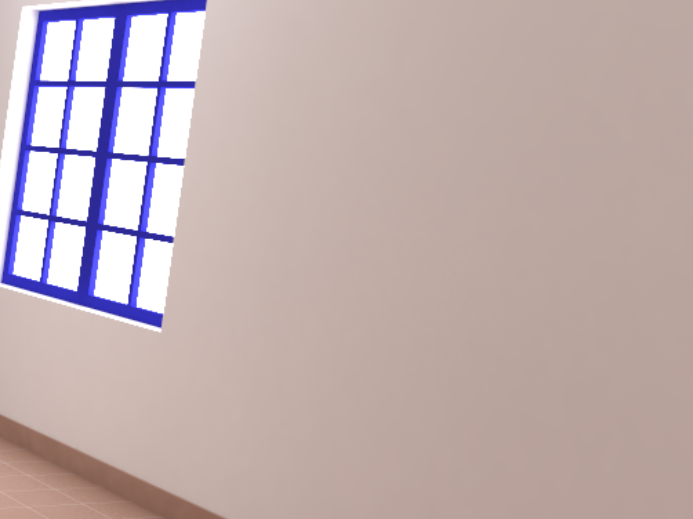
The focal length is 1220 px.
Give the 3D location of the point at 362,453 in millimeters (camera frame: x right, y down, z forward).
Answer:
(54, 647, 4105)

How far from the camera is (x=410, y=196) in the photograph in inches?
159

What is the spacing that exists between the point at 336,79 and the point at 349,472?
139 cm

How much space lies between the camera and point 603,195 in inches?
135

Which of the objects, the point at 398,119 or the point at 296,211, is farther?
the point at 296,211

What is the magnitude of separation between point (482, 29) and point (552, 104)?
0.41 m

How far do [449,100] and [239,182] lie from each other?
1.14 meters

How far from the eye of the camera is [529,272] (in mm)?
3617

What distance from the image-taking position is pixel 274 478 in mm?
4450

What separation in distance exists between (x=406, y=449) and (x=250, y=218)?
121 cm

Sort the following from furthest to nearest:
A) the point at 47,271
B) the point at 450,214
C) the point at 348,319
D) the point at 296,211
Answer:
the point at 47,271
the point at 296,211
the point at 348,319
the point at 450,214

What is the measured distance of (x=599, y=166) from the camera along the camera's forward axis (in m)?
3.45

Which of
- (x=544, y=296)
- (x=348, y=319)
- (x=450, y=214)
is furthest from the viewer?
(x=348, y=319)

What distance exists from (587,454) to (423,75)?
1388mm

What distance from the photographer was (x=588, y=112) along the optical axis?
350 cm

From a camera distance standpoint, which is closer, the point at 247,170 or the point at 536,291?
the point at 536,291

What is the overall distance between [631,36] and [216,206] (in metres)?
2.02

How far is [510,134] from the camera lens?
372 centimetres

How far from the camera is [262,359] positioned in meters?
4.56

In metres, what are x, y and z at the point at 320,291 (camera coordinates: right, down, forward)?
(-0.09, 0.11, 4.35)

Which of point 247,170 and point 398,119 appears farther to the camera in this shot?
point 247,170

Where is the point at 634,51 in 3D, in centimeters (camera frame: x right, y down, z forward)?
(81, -58, 340)

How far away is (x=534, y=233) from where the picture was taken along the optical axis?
3614 mm
